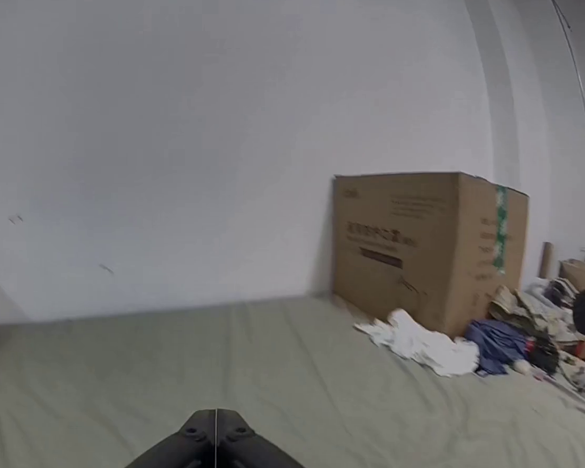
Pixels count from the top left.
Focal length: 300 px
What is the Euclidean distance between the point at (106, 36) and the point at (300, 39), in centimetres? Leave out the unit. 77.2
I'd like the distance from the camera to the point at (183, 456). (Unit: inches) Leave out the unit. 2.5
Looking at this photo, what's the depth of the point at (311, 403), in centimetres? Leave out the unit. 53.2
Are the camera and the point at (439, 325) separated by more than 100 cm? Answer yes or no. no
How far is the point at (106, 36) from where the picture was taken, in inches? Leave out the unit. 32.2
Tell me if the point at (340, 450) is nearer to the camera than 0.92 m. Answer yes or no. yes
